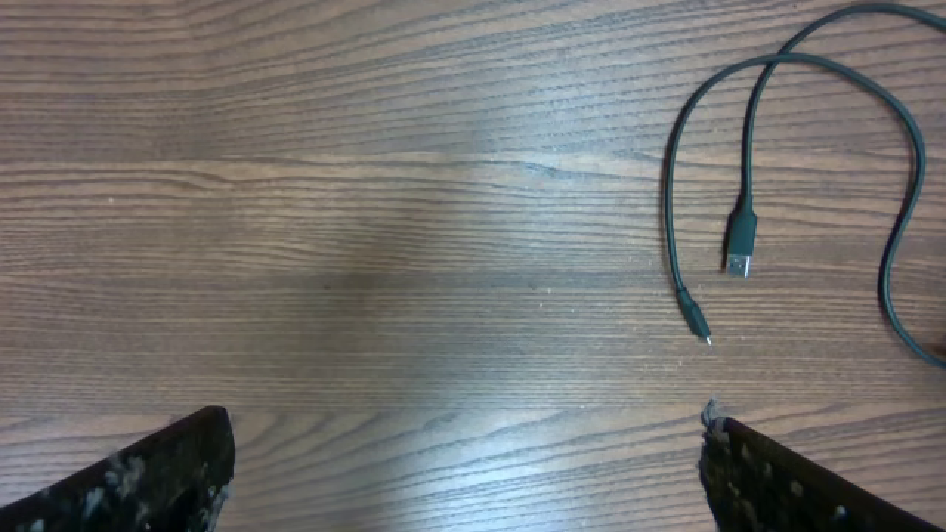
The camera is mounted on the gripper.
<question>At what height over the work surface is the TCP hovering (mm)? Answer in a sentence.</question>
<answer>I'd estimate 207 millimetres.</answer>
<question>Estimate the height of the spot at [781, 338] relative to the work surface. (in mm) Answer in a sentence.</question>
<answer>Its height is 0 millimetres.</answer>
